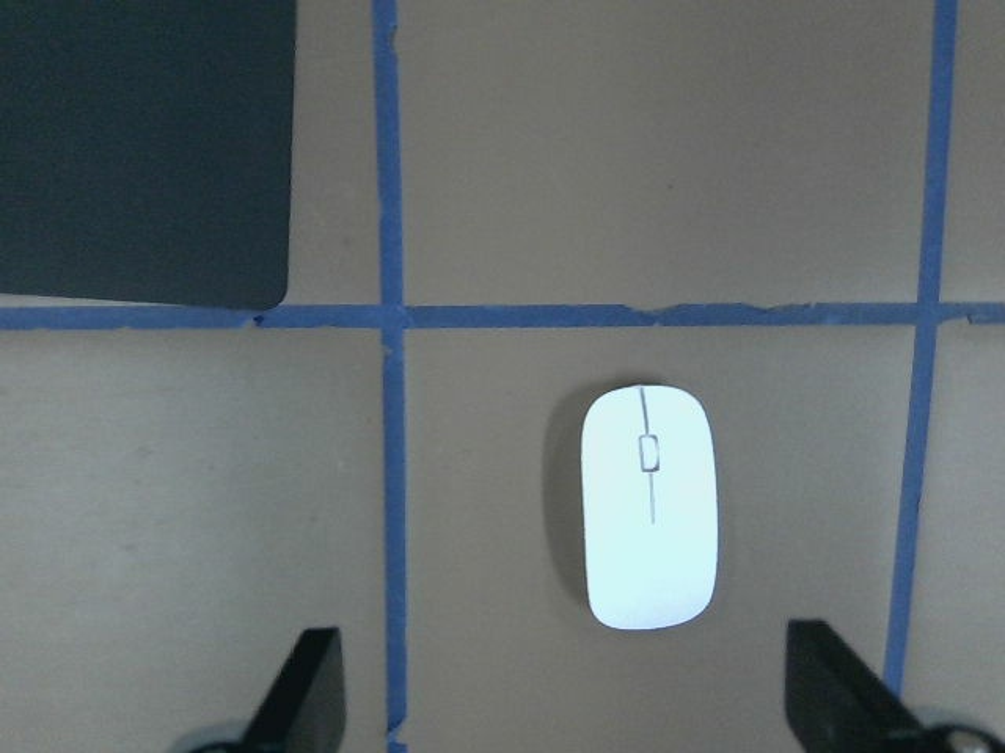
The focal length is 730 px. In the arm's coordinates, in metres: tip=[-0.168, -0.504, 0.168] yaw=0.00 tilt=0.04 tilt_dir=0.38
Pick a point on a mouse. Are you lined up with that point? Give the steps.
Mouse: pixel (650, 501)
Spot straight below the gripper: (520, 466)
Error right in the image: about 0.054 m
Error up in the image: about -0.012 m
Image right, in the arm's axes = (cos(yaw), sin(yaw)) = (cos(0.00), sin(0.00)) = (1.000, 0.000)
Image up, in the arm's axes = (-sin(yaw), cos(yaw)) = (0.000, 1.000)
Move = error right * image right + error up * image up = 0.054 * (1.000, 0.000) + (-0.012) * (0.000, 1.000) = (0.054, -0.012) m
Target = tip + move = (-0.168, -0.504) + (0.054, -0.012) = (-0.114, -0.516) m
Length of the move = sqrt(0.054^2 + (-0.012)^2) = 0.055 m
Lined up (within 0.02 m)? 0.055 >= 0.02, so no
